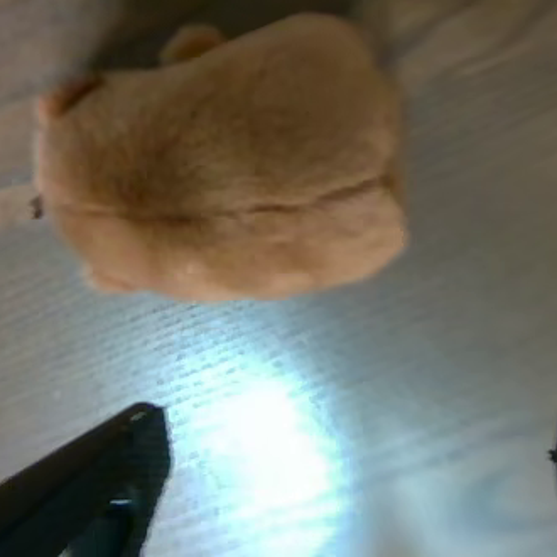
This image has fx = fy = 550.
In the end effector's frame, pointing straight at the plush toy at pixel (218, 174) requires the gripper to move up.
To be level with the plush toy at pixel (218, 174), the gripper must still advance 2.6 in.
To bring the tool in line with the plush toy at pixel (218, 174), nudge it left.
